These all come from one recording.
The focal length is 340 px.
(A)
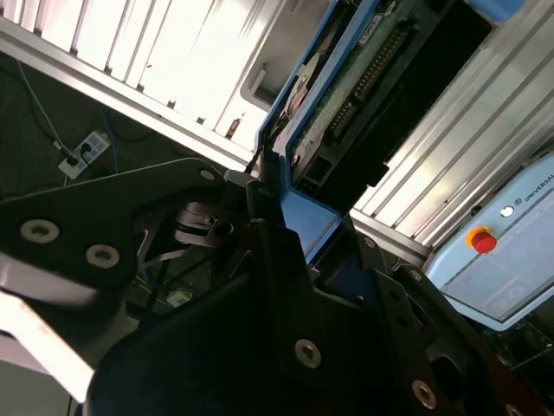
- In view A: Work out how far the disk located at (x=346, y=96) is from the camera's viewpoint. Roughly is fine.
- 12 centimeters.
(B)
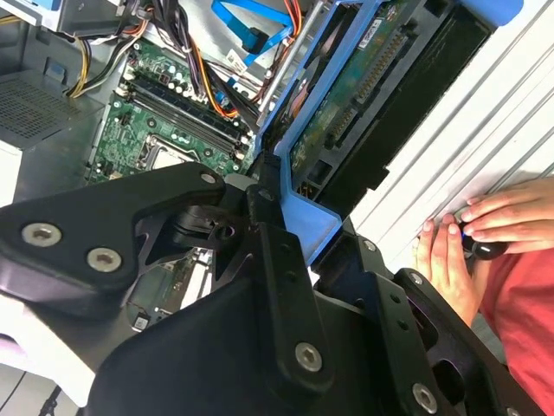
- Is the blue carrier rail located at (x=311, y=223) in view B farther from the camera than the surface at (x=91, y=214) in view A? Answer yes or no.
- Yes.
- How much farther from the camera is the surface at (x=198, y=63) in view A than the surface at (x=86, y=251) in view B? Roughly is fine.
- 33 centimeters.
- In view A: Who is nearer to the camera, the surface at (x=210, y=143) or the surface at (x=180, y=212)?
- The surface at (x=180, y=212).
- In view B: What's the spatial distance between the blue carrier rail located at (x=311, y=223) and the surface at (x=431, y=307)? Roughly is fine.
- 5 centimeters.
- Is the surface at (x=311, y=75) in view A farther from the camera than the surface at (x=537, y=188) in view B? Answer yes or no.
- No.
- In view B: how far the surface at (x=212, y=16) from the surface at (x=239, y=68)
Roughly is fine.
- 8 centimeters.
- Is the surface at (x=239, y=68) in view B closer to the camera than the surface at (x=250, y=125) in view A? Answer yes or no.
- Yes.
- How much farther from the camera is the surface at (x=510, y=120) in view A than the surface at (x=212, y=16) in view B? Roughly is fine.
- 7 centimeters.
